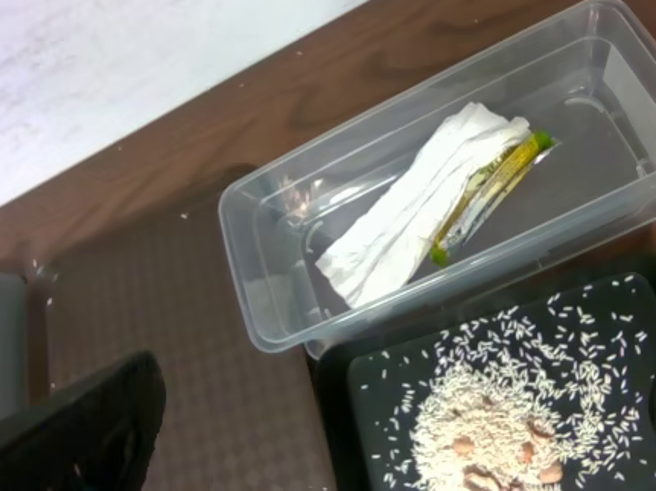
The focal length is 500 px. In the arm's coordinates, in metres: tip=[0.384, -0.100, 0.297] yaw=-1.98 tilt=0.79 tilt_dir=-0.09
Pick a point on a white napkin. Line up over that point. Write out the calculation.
White napkin: at (369, 262)
Spot straight below the gripper: (523, 380)
Offset right in the image ~ -0.117 m
Offset up in the image ~ 0.093 m
Image right, in the arm's axes = (cos(yaw), sin(yaw)) = (cos(-1.98), sin(-1.98)) = (-0.398, -0.917)
Image up, in the arm's axes = (-sin(yaw), cos(yaw)) = (0.917, -0.398)
Move = offset right * image right + offset up * image up = -0.117 * (-0.398, -0.917) + 0.093 * (0.917, -0.398) = (0.132, 0.070) m
New position = tip + move = (0.384, -0.100) + (0.132, 0.070) = (0.516, -0.030) m
Distance to move = sqrt(0.132**2 + 0.070**2) = 0.149 m
Lined up before the move (within 0.02 m)? 0.149 >= 0.02, so no
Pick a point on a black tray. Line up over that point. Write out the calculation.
Black tray: at (650, 298)
Spot straight below the gripper: (523, 380)
Offset right in the image ~ 0.095 m
Offset up in the image ~ 0.058 m
Image right, in the arm's axes = (cos(yaw), sin(yaw)) = (cos(-1.98), sin(-1.98)) = (-0.398, -0.917)
Image up, in the arm's axes = (-sin(yaw), cos(yaw)) = (0.917, -0.398)
Move = offset right * image right + offset up * image up = 0.095 * (-0.398, -0.917) + 0.058 * (0.917, -0.398) = (0.015, -0.110) m
New position = tip + move = (0.384, -0.100) + (0.015, -0.110) = (0.399, -0.210) m
Distance to move = sqrt(0.015**2 + (-0.110)**2) = 0.111 m
Lined up before the move (within 0.02 m)? 0.111 >= 0.02, so no
